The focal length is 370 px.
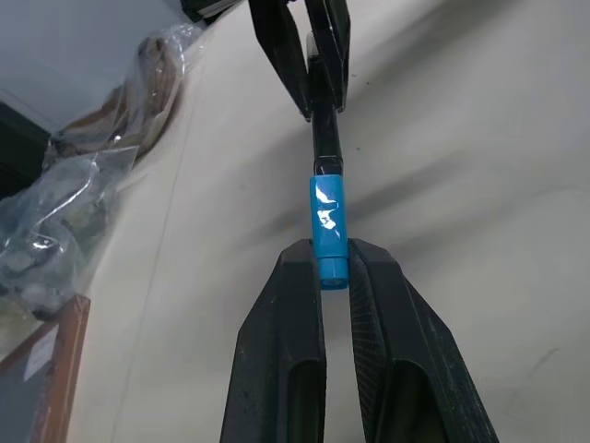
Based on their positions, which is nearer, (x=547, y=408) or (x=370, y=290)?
(x=370, y=290)

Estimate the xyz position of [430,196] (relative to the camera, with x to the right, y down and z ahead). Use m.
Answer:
(0.065, -0.013, 0.174)

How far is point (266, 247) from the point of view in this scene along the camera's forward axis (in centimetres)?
22.7

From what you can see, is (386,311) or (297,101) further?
(297,101)

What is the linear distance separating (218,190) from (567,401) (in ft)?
0.865

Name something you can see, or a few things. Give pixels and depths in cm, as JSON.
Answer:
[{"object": "cap", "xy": [328, 231], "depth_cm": 10.4}]

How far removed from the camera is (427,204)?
0.173m

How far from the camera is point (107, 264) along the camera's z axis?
36.9 centimetres

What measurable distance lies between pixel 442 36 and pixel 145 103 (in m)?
0.377

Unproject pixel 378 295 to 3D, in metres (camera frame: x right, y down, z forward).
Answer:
(0.016, 0.014, 0.071)

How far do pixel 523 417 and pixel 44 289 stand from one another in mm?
381

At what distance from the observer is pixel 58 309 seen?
1.123 ft

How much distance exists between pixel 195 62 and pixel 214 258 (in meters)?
0.456

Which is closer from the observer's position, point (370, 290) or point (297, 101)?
point (370, 290)

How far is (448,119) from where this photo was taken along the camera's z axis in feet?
0.635

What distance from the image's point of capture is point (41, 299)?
0.338 m

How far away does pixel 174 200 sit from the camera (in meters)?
0.355

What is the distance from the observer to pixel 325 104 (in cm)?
13.8
